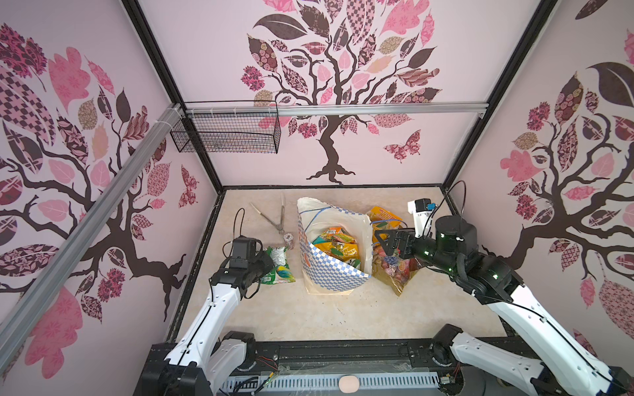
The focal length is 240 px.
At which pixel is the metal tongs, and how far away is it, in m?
(281, 230), 1.057 m
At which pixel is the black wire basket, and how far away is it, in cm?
(220, 133), 124.1 cm
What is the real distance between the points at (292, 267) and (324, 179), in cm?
50.0
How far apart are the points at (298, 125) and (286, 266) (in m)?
0.590
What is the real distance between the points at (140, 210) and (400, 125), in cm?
101.0
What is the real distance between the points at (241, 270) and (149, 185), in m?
0.469
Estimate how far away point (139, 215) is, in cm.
74.4
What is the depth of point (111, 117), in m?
0.641
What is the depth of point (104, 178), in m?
0.625
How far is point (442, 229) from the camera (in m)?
0.471
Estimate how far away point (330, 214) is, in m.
0.906
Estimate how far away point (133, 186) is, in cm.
72.1
